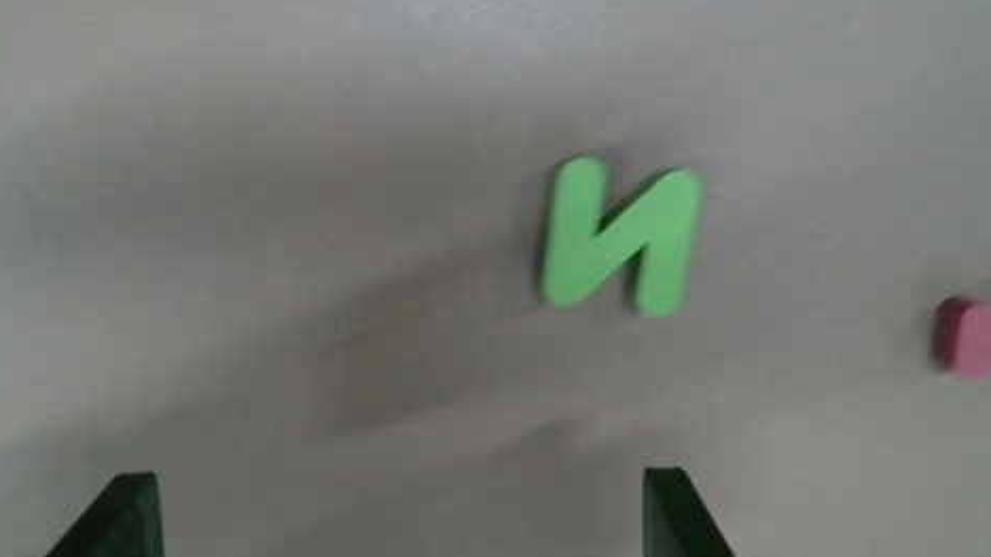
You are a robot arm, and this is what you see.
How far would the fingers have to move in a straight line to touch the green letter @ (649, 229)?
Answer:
Around 7.2 centimeters, I'd say.
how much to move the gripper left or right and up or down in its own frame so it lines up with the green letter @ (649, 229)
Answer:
Move 5.1 centimeters to the right and 4.9 centimeters up.
